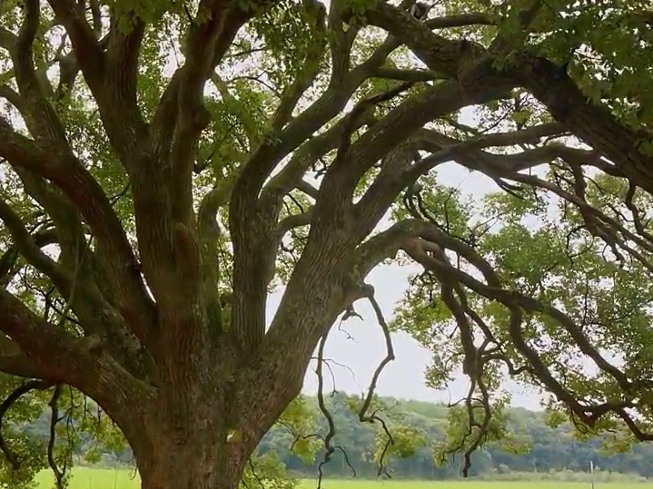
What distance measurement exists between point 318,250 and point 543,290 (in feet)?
9.78

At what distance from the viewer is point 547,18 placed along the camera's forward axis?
3453 mm

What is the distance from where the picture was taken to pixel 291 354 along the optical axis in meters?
5.60

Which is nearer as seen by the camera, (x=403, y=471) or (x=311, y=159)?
(x=311, y=159)

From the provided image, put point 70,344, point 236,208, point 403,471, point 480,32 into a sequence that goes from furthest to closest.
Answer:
point 403,471 > point 480,32 > point 236,208 > point 70,344

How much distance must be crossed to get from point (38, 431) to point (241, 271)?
5004 millimetres

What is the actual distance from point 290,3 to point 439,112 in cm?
194

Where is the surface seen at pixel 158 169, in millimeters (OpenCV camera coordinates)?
(-1318, -592, 5189)

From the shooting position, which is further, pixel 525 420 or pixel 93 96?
pixel 525 420

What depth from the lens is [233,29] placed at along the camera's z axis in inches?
169

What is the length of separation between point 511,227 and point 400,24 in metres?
4.08

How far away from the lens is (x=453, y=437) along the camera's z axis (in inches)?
372

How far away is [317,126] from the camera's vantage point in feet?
19.8

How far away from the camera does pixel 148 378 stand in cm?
557

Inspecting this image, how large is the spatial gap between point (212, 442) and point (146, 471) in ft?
1.84

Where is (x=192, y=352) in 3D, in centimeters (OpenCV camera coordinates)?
(-104, 84, 520)

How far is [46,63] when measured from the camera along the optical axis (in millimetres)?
6790

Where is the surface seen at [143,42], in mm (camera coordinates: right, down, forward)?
(-1666, -1842, 5991)

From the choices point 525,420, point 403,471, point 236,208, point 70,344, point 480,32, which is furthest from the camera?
point 403,471

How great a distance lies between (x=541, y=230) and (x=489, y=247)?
2.01 feet

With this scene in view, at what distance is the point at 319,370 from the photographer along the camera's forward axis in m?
7.77

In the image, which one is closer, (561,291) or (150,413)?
(150,413)

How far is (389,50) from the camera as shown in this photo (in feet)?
19.9
